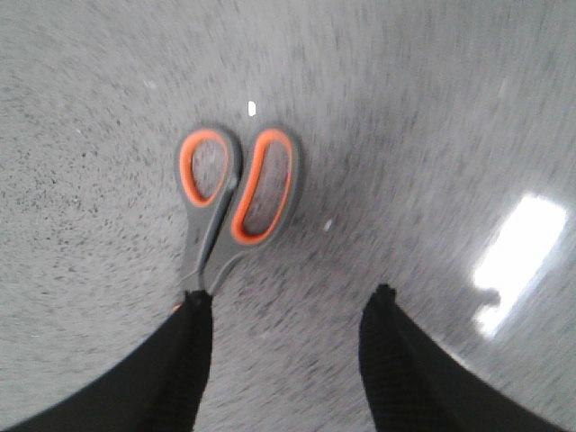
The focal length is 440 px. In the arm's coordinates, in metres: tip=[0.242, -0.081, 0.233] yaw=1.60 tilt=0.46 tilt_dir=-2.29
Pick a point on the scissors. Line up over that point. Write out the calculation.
Scissors: pixel (219, 238)
Going straight down, the gripper lands at: (362, 252)
Gap right in the picture: about -0.078 m
Gap up in the picture: about 0.002 m
Picture right, in the arm's axes = (cos(yaw), sin(yaw)) = (cos(1.60), sin(1.60)) = (-0.029, 1.000)
Picture up, in the arm's axes = (-sin(yaw), cos(yaw)) = (-1.000, -0.029)
Move = gap right * picture right + gap up * picture up = -0.078 * (-0.029, 1.000) + 0.002 * (-1.000, -0.029) = (0.000, -0.078) m
Goal = tip + move = (0.242, -0.081) + (0.000, -0.078) = (0.242, -0.159) m
Length of the move = sqrt(0.000^2 + (-0.078)^2) = 0.078 m
Lined up before the move (within 0.02 m)? 0.078 >= 0.02, so no
